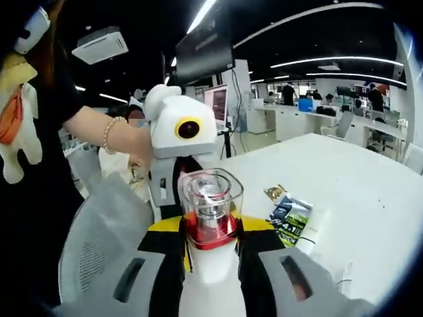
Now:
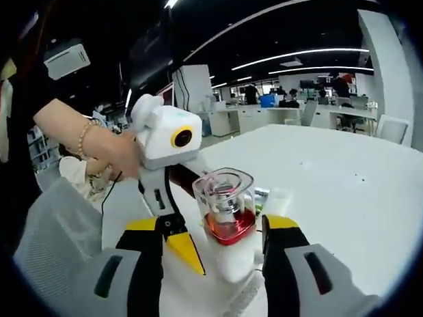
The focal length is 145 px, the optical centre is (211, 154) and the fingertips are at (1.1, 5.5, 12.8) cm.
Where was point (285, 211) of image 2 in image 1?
[323, 225]
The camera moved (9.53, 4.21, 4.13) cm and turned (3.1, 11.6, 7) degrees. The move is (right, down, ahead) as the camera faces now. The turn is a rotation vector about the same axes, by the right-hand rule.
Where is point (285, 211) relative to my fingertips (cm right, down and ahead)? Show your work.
Same point in image 1: (323, 225)
Lens distortion: too large to triangulate
Estimated depth ≈ 25.1 cm
Right of the camera ≈ 15.0 cm
Down from the camera ≈ 11.5 cm
Offset = (right, down, depth) - fingertips = (15.0, 11.5, 25.1) - (1.1, 5.5, 12.8) = (13.9, 6.0, 12.3) cm
Between the fingers? no
